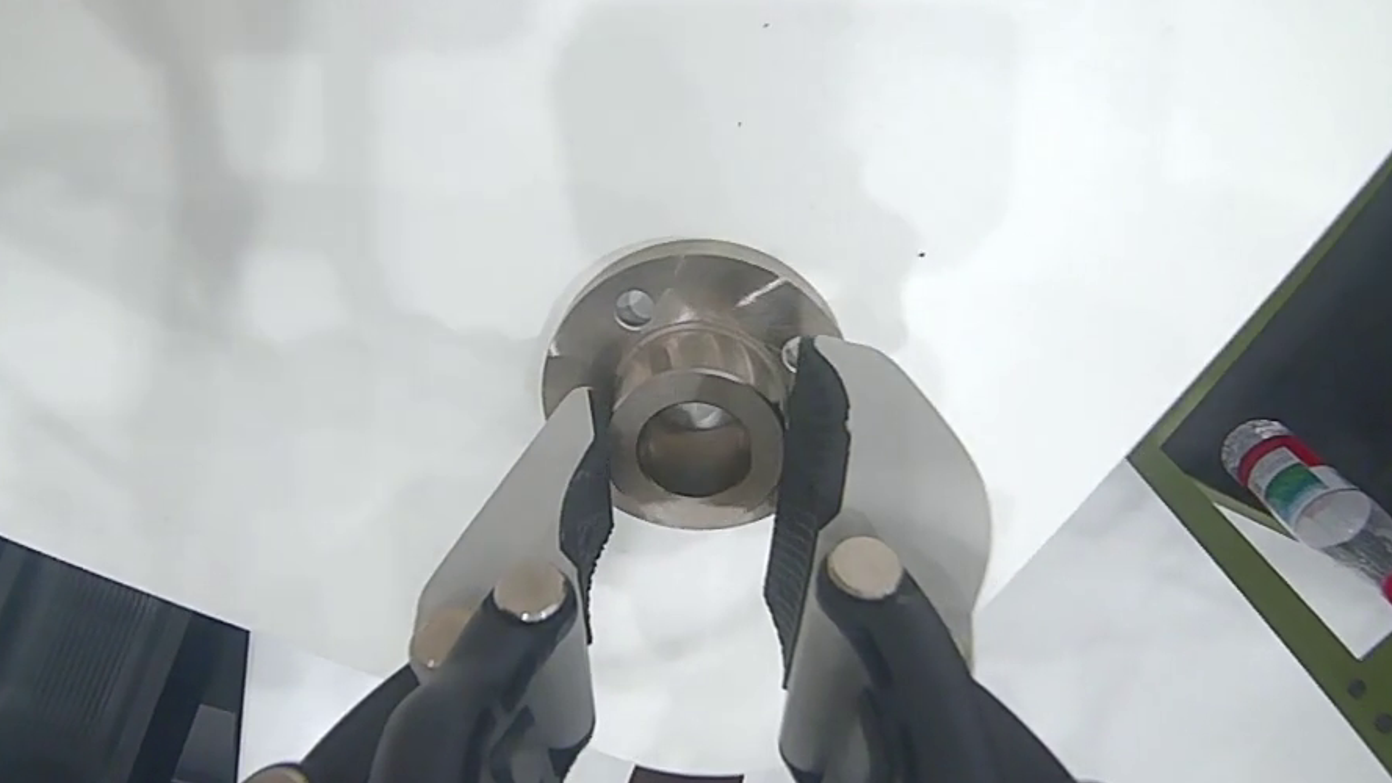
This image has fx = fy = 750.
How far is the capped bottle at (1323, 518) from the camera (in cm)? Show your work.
Actual span ≈ 6.4 cm
Edge pixels: (1302, 543), (1352, 485)
Apparent span = sqrt((1352 - 1302)^2 + (543 - 485)^2) = 77 px
Distance = focal length * actual span / apparent span = 750 * 6.4 / 77 = 62.3 cm
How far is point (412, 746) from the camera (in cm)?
7.0
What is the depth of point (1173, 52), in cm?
10.8
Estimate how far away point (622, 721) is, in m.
0.187
